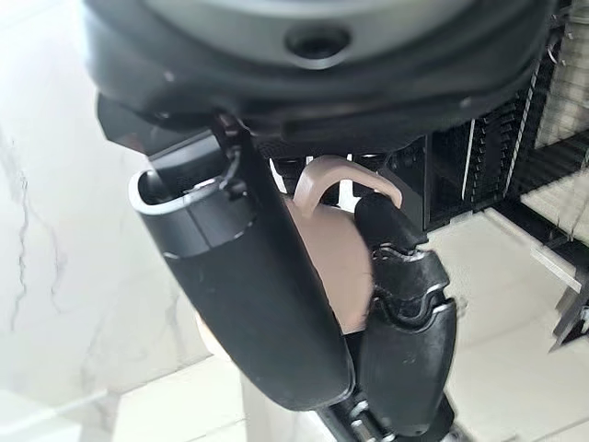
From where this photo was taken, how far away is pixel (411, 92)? ~4.8 cm
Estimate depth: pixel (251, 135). ~6.2 cm
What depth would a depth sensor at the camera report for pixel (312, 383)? ~8.0 cm
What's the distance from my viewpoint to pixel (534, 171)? ~58.7 cm
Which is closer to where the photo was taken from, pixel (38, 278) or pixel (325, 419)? pixel (325, 419)
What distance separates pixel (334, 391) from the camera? ~8.5 cm
